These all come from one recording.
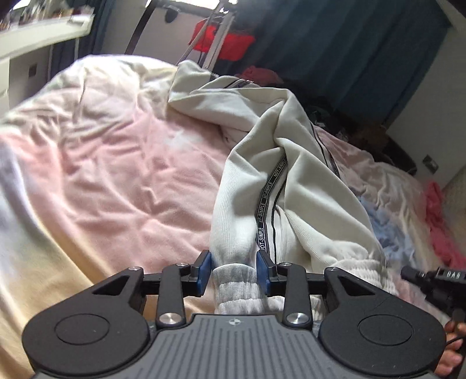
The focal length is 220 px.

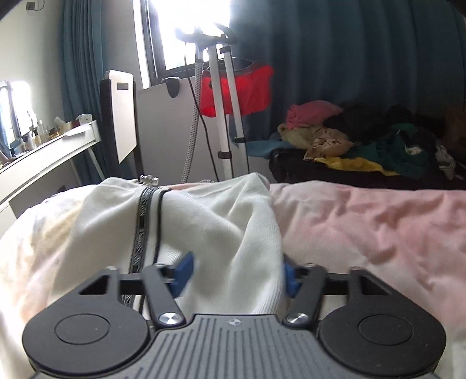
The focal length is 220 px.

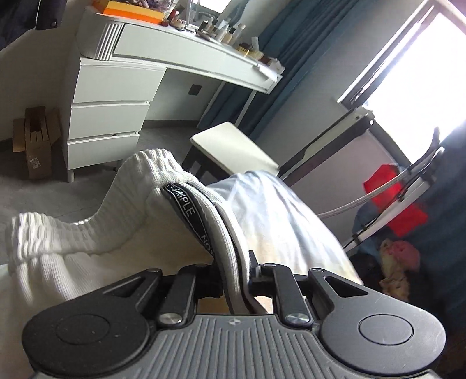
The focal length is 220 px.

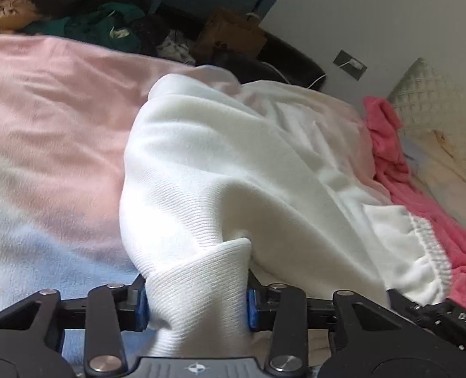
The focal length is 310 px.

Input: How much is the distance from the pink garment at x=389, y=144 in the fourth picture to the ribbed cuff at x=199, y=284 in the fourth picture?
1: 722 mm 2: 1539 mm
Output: 1
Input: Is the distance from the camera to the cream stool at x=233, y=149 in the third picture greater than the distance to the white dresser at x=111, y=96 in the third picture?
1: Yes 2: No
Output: 1
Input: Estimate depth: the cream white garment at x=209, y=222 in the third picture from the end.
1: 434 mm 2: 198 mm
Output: 2
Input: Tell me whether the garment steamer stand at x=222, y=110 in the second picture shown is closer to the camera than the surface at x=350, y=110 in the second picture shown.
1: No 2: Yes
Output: 2
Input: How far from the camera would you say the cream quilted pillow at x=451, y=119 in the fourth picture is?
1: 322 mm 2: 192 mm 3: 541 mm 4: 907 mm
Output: 4
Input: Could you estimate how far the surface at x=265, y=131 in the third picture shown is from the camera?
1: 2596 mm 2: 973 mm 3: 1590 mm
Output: 3
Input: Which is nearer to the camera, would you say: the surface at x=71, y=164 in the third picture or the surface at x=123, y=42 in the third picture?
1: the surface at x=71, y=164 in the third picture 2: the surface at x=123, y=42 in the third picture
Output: 2
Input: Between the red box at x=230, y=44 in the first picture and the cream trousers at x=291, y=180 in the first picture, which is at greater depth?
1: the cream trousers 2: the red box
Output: 2
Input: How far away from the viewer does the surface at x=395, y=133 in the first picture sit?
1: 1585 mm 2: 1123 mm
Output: 1
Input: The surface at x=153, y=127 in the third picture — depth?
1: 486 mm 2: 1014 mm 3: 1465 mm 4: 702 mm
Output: 3
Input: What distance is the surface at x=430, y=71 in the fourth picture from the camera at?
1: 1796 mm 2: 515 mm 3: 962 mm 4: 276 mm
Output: 3
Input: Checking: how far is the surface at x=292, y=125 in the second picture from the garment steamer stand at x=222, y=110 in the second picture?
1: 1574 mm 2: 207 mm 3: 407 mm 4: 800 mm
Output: 3
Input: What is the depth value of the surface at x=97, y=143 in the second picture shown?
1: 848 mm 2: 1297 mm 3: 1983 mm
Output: 2
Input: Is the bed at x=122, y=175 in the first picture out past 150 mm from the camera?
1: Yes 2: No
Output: 1
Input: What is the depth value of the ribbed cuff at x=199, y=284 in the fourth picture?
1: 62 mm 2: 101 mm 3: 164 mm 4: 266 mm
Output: 2
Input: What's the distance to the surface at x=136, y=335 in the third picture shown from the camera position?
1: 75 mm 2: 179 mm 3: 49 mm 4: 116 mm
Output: 3
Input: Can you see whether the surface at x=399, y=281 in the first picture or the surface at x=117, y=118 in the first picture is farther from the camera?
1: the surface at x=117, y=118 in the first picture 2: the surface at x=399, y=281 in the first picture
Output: 2
